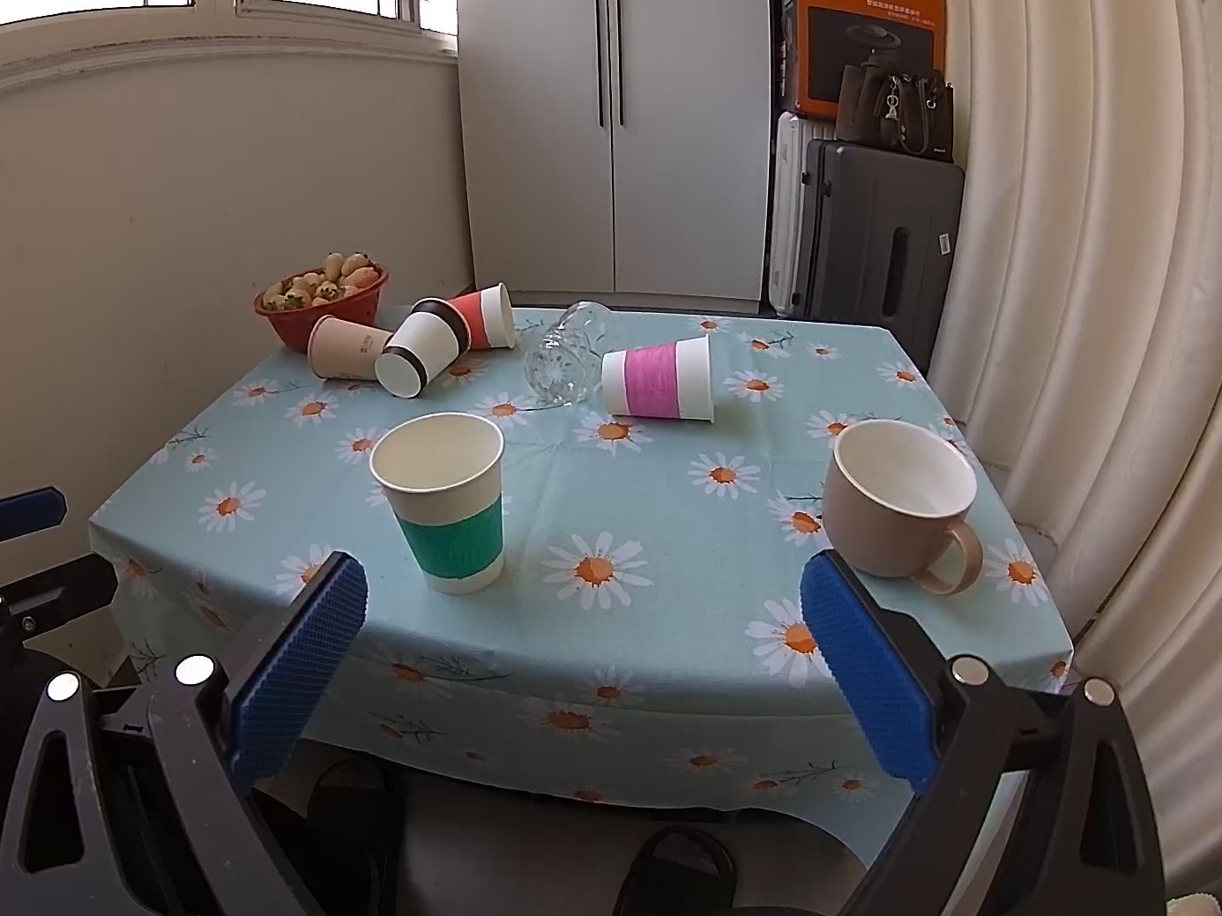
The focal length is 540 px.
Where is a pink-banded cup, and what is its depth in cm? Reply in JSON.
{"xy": [661, 381], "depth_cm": 43.7}
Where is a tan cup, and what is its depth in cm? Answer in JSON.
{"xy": [342, 350], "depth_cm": 52.7}
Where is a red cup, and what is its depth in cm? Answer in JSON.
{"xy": [490, 316], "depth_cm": 57.0}
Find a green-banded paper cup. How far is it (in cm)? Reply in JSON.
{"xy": [446, 497], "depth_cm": 26.5}
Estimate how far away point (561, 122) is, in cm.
157.7
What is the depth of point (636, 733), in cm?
29.4
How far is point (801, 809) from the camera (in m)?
0.33
